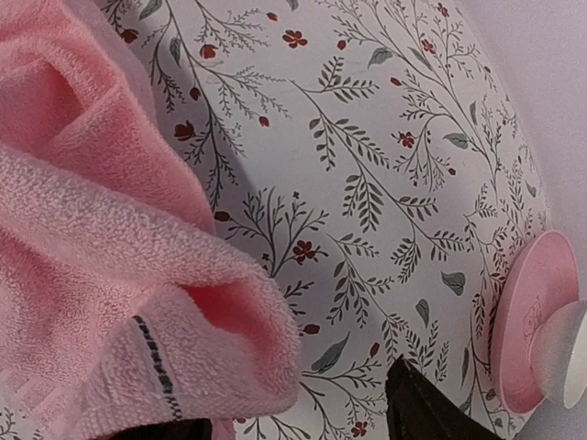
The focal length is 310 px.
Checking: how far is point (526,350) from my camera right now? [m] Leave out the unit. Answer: 0.251
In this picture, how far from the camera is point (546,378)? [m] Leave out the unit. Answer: 0.209
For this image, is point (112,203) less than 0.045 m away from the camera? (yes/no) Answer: No
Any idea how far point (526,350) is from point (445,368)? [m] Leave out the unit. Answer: 0.132
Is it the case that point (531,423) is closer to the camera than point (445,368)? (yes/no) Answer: No
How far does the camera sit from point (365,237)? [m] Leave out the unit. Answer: 0.196
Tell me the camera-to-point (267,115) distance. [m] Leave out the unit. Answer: 0.179
